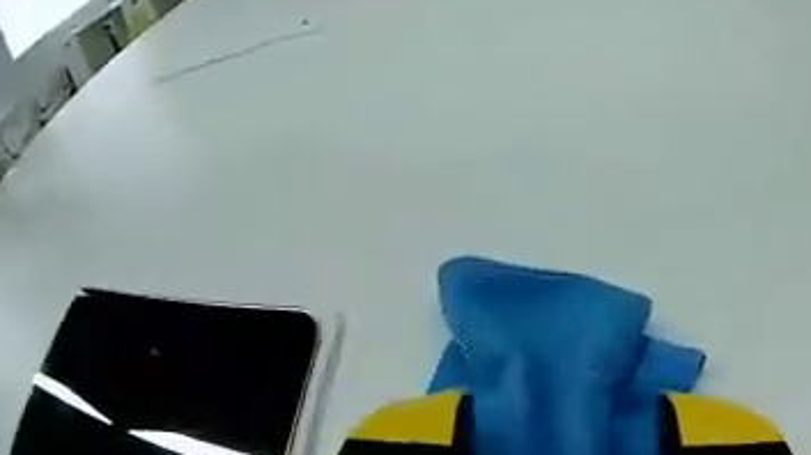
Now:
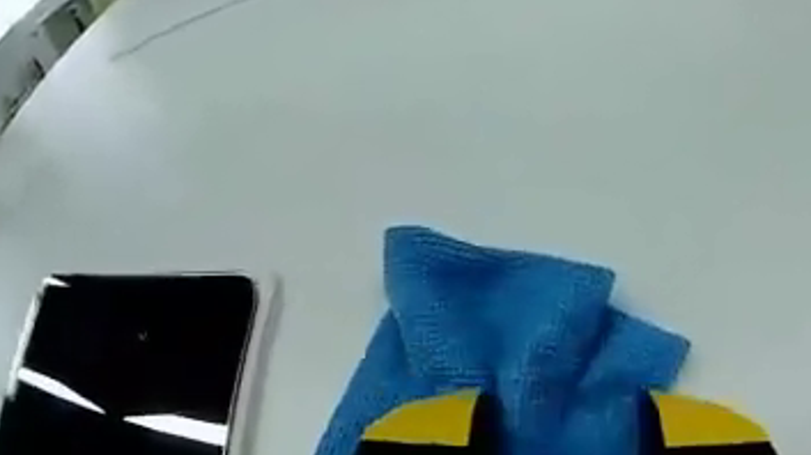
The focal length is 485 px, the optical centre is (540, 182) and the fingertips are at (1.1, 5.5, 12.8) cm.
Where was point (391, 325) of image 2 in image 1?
[454, 354]
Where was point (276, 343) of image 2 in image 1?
[336, 377]
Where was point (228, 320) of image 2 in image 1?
[288, 354]
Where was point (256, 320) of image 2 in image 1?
[318, 356]
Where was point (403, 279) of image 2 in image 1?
[460, 307]
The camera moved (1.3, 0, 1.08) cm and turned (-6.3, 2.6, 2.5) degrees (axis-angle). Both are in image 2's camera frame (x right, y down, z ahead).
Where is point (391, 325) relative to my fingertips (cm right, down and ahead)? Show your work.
Match in image 1: (454, 354)
Lens distortion: too large to triangulate
Estimated depth ≈ 13.6 cm
Right of the camera ≈ -4.5 cm
Down from the camera ≈ 4.3 cm
Offset = (right, down, depth) − fingertips = (-4.5, 4.3, 13.6) − (1.1, 5.5, 12.8) = (-5.6, -1.2, 0.8) cm
Would closing now pinch that exact spot? no
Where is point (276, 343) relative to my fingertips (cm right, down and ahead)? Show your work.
Match in image 1: (336, 377)
Lens distortion: too large to triangulate
Estimated depth ≈ 14.2 cm
Right of the camera ≈ -9.0 cm
Down from the camera ≈ 5.5 cm
Offset = (right, down, depth) − fingertips = (-9.0, 5.5, 14.2) − (1.1, 5.5, 12.8) = (-10.1, 0.0, 1.4) cm
Would closing now pinch that exact spot? no
